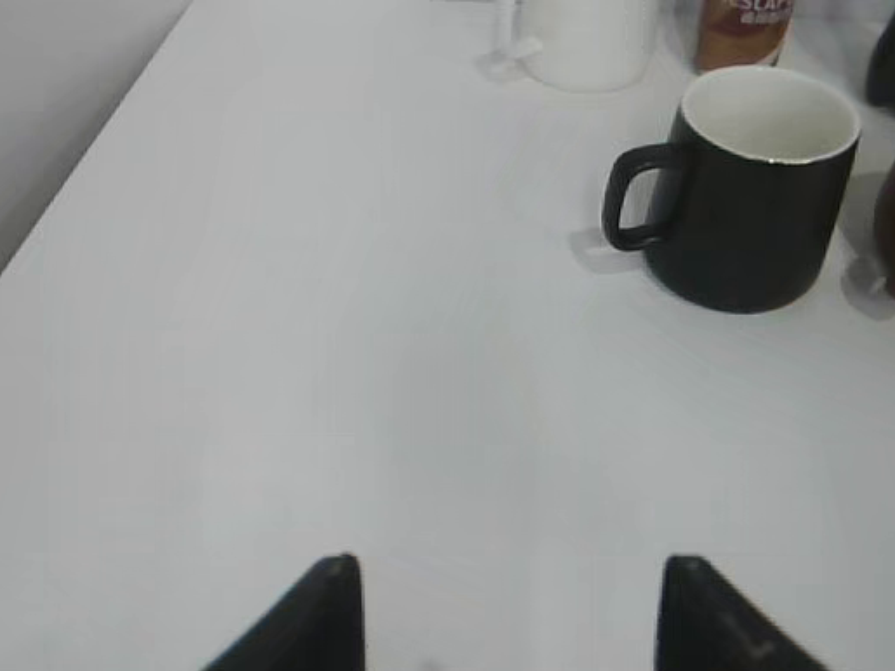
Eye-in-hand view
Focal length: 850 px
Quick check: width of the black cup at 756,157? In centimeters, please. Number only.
9.9
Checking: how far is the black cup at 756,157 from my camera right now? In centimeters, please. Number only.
35.5
